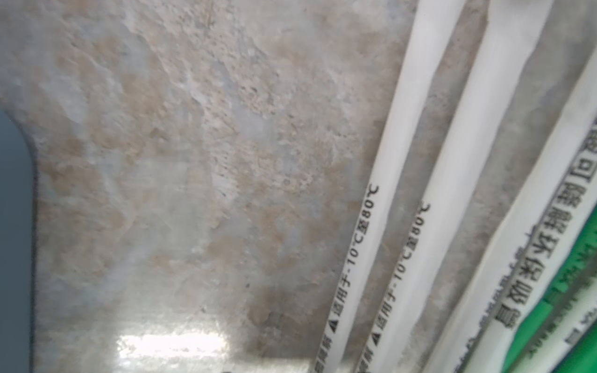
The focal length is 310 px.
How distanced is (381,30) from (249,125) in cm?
4.5

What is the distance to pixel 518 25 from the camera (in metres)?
0.087

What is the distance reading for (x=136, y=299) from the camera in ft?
0.337

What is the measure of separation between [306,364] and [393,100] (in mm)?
85

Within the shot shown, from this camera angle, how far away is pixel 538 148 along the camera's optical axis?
9.1 centimetres

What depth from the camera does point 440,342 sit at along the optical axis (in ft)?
0.331

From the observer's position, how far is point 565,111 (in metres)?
0.088

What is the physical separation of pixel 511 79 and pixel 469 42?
0.049 feet

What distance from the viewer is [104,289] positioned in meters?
0.103

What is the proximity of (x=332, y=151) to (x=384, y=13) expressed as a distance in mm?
38

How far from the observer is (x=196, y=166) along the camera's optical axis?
97mm

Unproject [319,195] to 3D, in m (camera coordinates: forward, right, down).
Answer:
(0.097, 0.006, 0.003)

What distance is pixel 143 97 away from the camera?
95 mm

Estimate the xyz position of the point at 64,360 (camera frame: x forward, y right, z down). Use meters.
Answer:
(0.106, -0.080, 0.056)

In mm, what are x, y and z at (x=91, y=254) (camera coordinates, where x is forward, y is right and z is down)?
(101, -66, 21)

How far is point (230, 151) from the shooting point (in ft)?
0.316

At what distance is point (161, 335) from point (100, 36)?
0.287 feet
